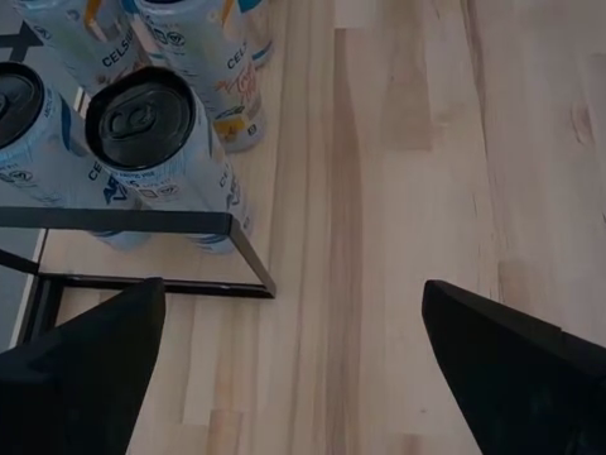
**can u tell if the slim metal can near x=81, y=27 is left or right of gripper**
Should be left.

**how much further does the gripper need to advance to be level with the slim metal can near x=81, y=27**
Approximately 0.178 meters.

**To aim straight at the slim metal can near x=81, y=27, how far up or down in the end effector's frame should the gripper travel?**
It's 0.088 meters up.

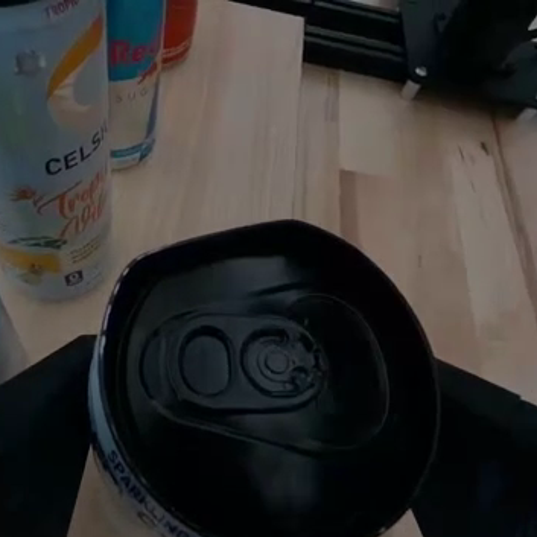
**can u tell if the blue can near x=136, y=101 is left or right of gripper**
Should be left.

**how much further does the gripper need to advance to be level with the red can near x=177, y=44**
Approximately 0.257 meters.

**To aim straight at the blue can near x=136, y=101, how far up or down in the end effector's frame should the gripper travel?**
It's 0.055 meters up.

